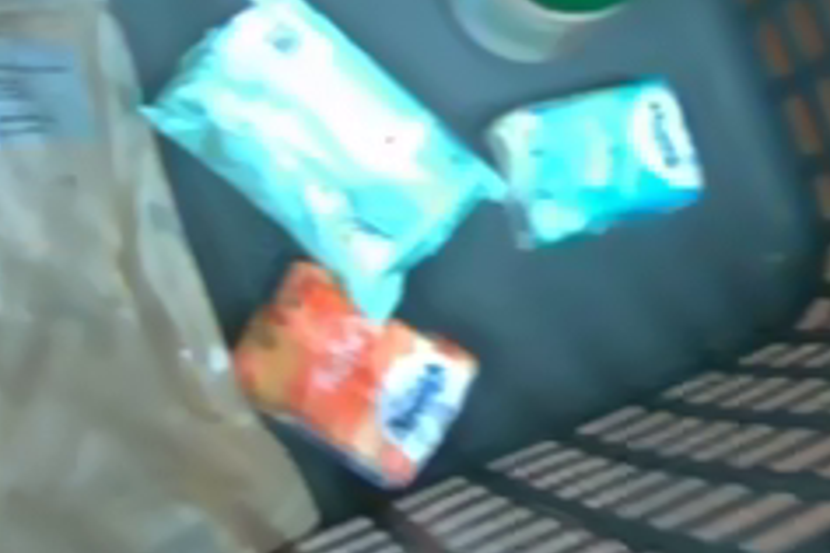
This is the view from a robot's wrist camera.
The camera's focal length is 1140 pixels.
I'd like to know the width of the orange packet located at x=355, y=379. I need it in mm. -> 44 mm.
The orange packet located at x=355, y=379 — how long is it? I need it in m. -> 0.078 m.
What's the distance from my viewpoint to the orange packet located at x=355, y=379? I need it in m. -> 0.398 m.
